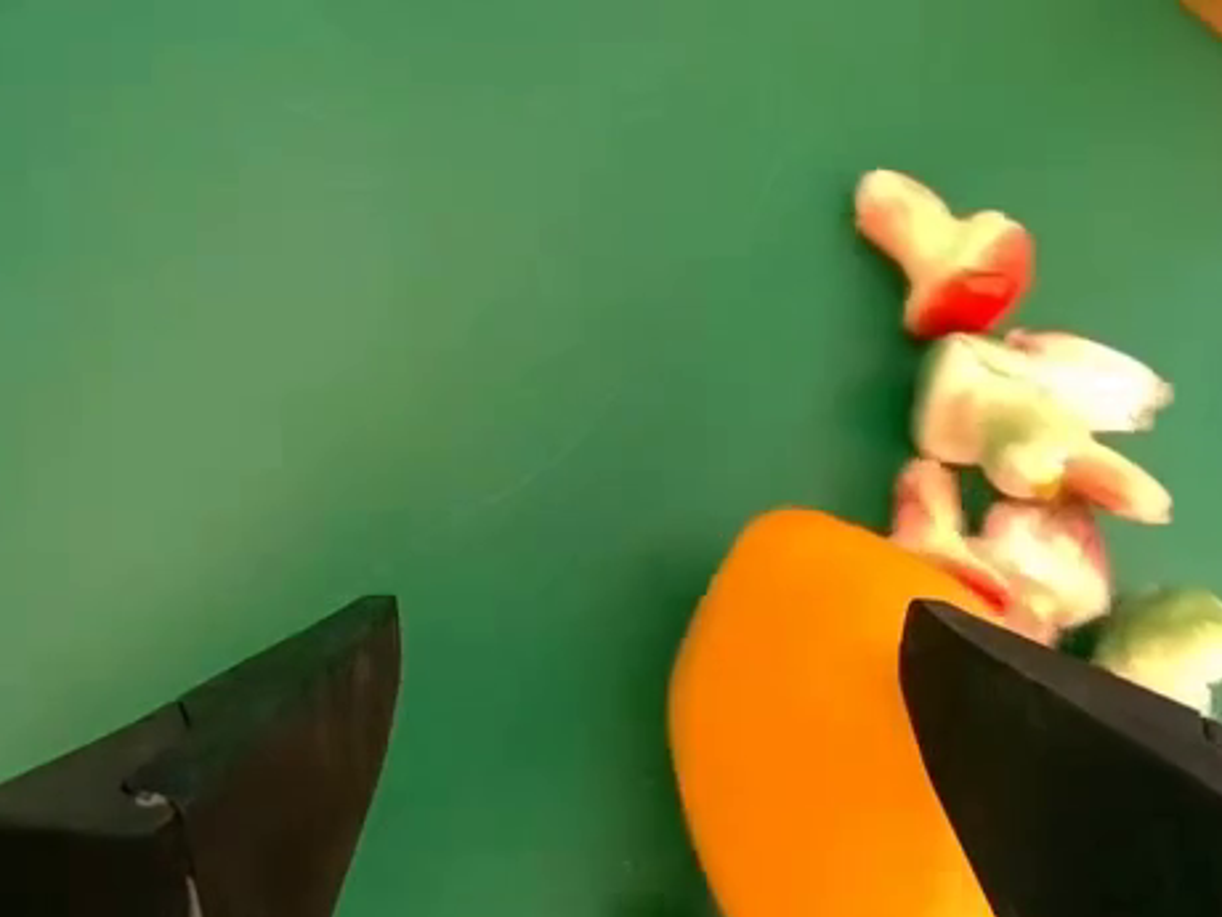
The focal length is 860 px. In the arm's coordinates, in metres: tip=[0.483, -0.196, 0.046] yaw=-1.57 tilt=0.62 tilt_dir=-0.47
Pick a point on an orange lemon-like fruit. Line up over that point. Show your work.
Orange lemon-like fruit: pixel (816, 745)
Going straight down, the gripper lands at: (518, 645)
Error right in the image: about 0.026 m
Error up in the image: about -0.014 m
Image right, in the arm's axes = (cos(yaw), sin(yaw)) = (cos(-1.57), sin(-1.57)) = (0.001, -1.000)
Image up, in the arm's axes = (-sin(yaw), cos(yaw)) = (1.000, 0.001)
Move = error right * image right + error up * image up = 0.026 * (0.001, -1.000) + (-0.014) * (1.000, 0.001) = (-0.014, -0.026) m
Target = tip + move = (0.483, -0.196) + (-0.014, -0.026) = (0.469, -0.222) m
Distance to move = sqrt((-0.014)^2 + (-0.026)^2) = 0.030 m
Already lined up (within 0.02 m)? 0.030 >= 0.02, so no
